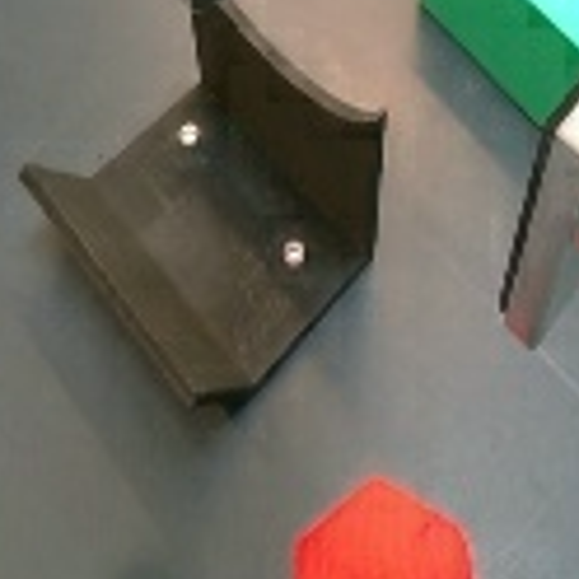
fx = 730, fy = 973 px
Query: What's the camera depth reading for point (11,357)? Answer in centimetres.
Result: about 32.8 cm
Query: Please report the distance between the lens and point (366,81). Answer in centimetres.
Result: about 39.0 cm
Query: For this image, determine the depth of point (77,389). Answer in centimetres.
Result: about 32.1 cm
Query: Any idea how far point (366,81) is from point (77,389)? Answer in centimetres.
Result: about 19.0 cm
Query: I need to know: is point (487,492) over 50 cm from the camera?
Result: no
